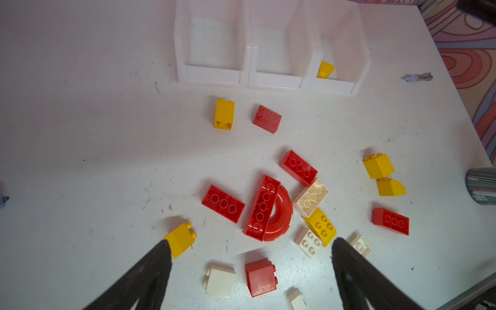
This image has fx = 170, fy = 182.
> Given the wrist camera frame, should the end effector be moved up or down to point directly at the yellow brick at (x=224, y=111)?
Up.
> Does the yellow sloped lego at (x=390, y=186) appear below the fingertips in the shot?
No.
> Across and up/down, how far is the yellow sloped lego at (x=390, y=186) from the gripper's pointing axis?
Right 28.1 centimeters, down 12.4 centimeters.
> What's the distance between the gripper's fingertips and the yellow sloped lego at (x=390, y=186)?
37.6 centimeters.
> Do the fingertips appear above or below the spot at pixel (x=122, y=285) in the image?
Above.
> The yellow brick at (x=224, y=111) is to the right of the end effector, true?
No.
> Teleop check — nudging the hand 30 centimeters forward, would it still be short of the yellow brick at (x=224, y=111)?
No.
